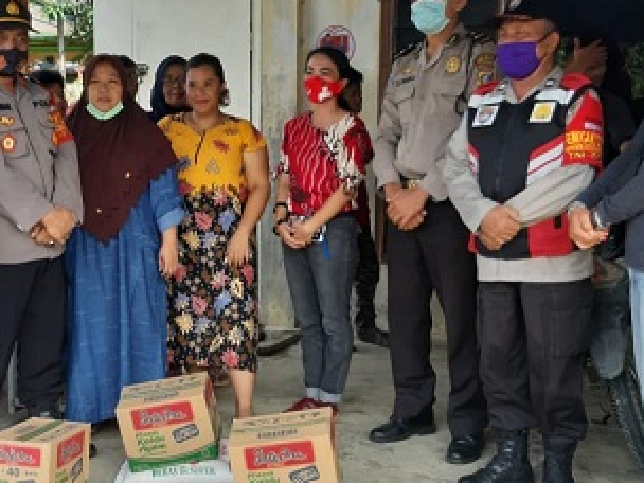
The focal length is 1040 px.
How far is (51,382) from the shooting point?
401 cm

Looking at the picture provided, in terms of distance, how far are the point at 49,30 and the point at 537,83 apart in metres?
18.5

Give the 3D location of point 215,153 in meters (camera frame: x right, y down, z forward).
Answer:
(-0.43, -0.35, 4.15)

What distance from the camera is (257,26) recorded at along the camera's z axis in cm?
647

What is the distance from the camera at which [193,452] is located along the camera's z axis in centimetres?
375

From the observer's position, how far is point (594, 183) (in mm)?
3280

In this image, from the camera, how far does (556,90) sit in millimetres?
3487

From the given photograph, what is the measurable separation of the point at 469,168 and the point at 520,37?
0.47 meters

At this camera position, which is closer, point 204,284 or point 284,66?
point 204,284

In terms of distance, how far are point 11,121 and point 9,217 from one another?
334 millimetres

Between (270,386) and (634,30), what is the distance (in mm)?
2660

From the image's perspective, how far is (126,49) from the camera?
22.5 feet

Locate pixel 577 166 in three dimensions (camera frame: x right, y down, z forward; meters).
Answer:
(0.81, -0.24, 3.40)

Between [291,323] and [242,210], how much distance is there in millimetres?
2338

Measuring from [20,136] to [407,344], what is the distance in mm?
1749

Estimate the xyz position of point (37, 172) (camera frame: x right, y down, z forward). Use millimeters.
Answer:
(-1017, -246, 3672)

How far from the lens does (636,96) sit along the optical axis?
568 centimetres

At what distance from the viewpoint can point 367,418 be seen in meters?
4.68

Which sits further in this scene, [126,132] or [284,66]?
[284,66]

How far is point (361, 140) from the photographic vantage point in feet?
14.0
